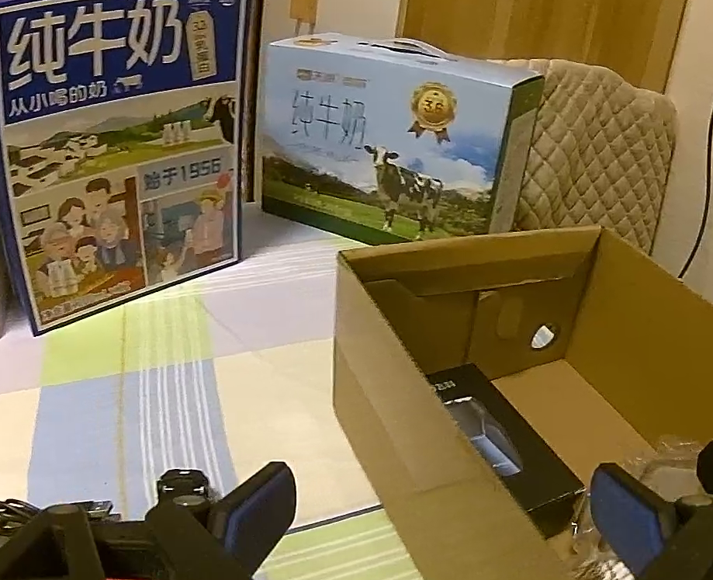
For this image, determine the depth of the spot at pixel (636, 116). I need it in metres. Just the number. 0.784
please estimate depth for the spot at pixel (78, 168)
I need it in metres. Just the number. 0.418
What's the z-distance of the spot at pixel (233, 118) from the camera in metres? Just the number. 0.495
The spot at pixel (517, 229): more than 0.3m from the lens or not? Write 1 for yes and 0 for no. 1
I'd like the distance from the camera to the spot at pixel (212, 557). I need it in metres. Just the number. 0.078
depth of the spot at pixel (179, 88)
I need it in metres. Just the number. 0.445
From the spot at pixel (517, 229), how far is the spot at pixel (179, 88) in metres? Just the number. 0.488
